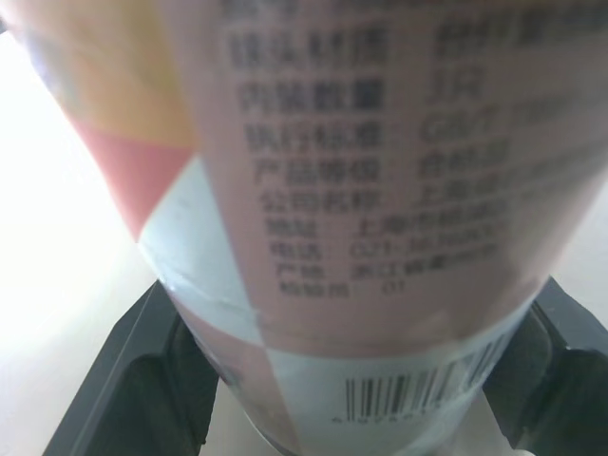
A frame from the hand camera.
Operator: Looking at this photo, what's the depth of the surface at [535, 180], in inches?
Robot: It's 1.7 in away.
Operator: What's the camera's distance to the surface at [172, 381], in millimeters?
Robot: The camera is 60 mm from the surface at [172, 381].
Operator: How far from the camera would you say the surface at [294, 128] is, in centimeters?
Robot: It's roughly 3.7 cm from the lens.
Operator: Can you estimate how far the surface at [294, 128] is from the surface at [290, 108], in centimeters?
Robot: Approximately 0.2 cm.
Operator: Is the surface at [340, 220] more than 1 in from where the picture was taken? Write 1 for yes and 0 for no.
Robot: 1
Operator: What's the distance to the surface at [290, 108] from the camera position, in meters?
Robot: It's 0.036 m away.
